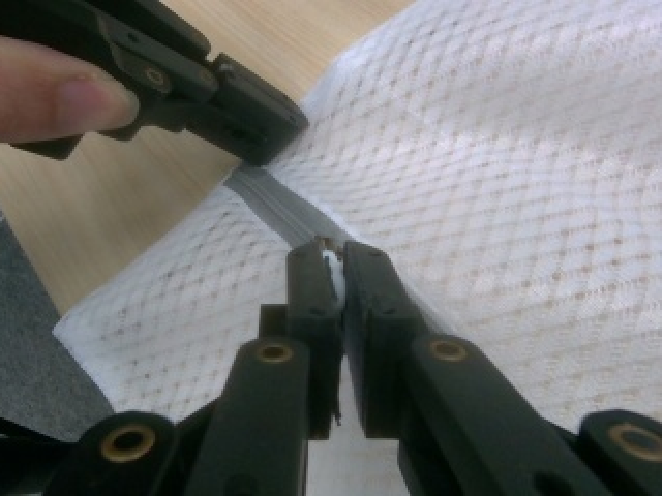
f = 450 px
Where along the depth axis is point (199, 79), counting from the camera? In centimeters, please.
Depth: 12.4 centimeters.
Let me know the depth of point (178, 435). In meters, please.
The camera is 0.056 meters from point (178, 435).
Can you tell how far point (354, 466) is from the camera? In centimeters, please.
It's 13.8 centimeters away.
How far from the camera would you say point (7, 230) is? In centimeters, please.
Roughly 106.1 centimeters.
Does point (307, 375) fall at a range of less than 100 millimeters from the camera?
Yes.
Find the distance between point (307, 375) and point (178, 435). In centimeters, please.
About 1.9 centimeters.
